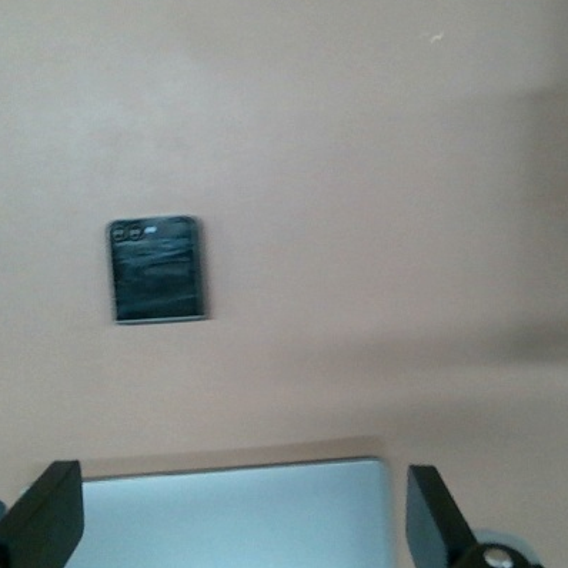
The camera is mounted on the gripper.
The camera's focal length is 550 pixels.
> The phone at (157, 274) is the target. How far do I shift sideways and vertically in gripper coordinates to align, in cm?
Left: 9.0 cm, up: 2.9 cm.
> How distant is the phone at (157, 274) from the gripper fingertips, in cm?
Roughly 30.2 cm.
